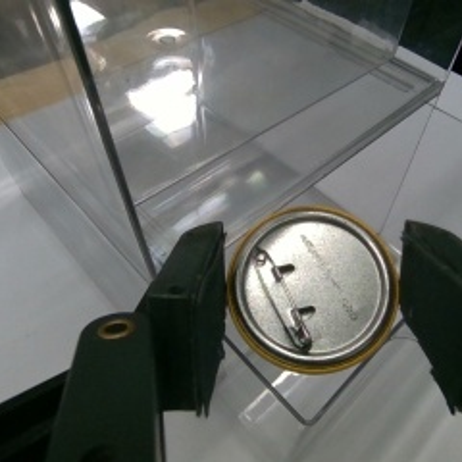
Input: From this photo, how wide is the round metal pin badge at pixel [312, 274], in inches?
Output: 1.4 inches.
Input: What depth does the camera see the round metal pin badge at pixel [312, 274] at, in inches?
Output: 3.6 inches.
